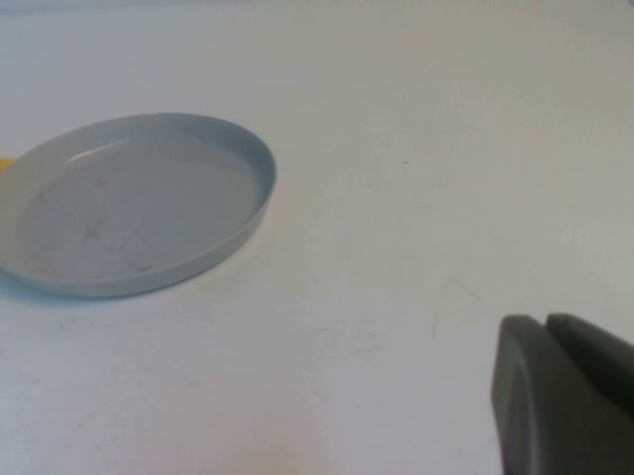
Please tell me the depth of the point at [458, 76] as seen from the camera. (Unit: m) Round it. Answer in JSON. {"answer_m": 0.53}
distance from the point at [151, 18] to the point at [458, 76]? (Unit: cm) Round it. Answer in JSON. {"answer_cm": 36}
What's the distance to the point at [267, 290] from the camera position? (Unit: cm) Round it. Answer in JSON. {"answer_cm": 33}
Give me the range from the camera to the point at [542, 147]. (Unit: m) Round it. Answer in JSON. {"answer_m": 0.43}
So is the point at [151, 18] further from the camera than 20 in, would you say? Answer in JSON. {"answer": true}
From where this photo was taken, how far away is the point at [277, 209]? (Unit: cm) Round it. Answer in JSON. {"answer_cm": 39}
